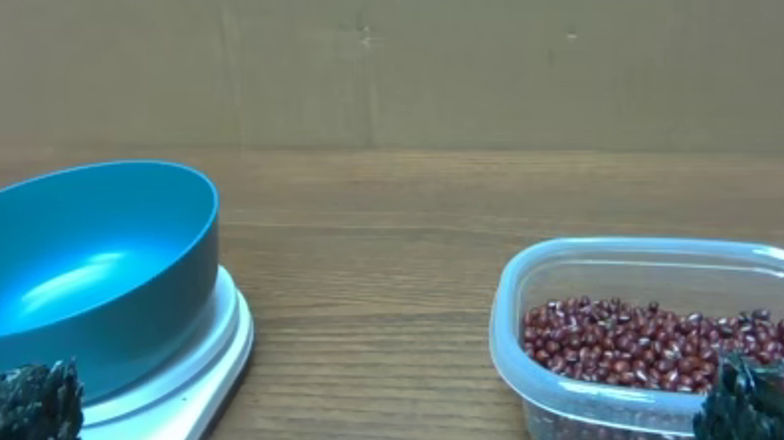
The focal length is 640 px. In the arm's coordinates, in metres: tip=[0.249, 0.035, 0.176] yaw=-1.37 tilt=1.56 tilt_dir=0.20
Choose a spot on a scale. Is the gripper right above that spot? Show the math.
Scale: at (145, 427)
Going straight down, the gripper lands: below the picture
Offset right in the picture ≈ -0.136 m
Offset up in the picture ≈ 0.157 m
Picture right, in the arm's axes = (cos(yaw), sin(yaw)) = (cos(-1.37), sin(-1.37)) = (0.199, -0.980)
Picture up, in the arm's axes = (-sin(yaw), cos(yaw)) = (0.980, 0.199)
Move = offset right × picture right + offset up × picture up = -0.136 × (0.199, -0.980) + 0.157 × (0.980, 0.199) = (0.127, 0.165) m
New position = tip + move = (0.249, 0.035) + (0.127, 0.165) = (0.376, 0.200) m
Distance to move = √(0.127² + 0.165²) = 0.208 m
Lined up (within 0.02 m)? 0.208 ≥ 0.02, so no
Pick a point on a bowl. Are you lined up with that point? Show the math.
Bowl: at (60, 272)
Going straight down, the gripper lands: below the picture
Offset right in the picture ≈ -0.220 m
Offset up in the picture ≈ 0.256 m
Picture right, in the arm's axes = (cos(yaw), sin(yaw)) = (cos(-1.37), sin(-1.37)) = (0.199, -0.980)
Picture up, in the arm's axes = (-sin(yaw), cos(yaw)) = (0.980, 0.199)
Move = offset right × picture right + offset up × picture up = -0.220 × (0.199, -0.980) + 0.256 × (0.980, 0.199) = (0.207, 0.267) m
New position = tip + move = (0.249, 0.035) + (0.207, 0.267) = (0.456, 0.302) m
Distance to move = √(0.207² + 0.267²) = 0.338 m
Lined up (within 0.02 m)? 0.338 ≥ 0.02, so no
